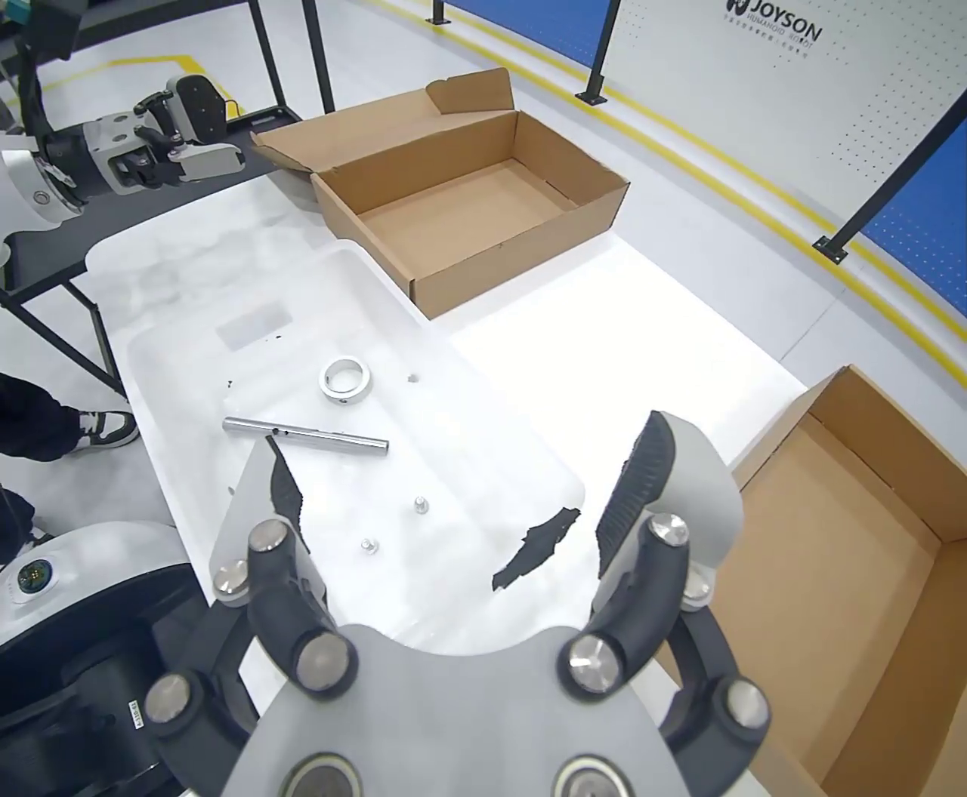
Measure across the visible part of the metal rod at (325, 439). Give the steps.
Actual span: about 15.0 cm
Edges: (222, 424), (388, 449)
Apparent span = sqrt((388 - 222)^2 + (449 - 424)^2) = 168 px
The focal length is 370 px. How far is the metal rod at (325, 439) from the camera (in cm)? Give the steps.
Distance from the camera = focal length * actual span / apparent span = 370 * 15.0 / 168 = 33.0 cm
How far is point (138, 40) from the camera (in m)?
1.817
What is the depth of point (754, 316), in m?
1.150
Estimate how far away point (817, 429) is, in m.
0.356
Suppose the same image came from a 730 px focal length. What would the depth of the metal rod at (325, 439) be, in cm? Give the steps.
Distance from the camera = focal length * actual span / apparent span = 730 * 15.0 / 168 = 65.2 cm
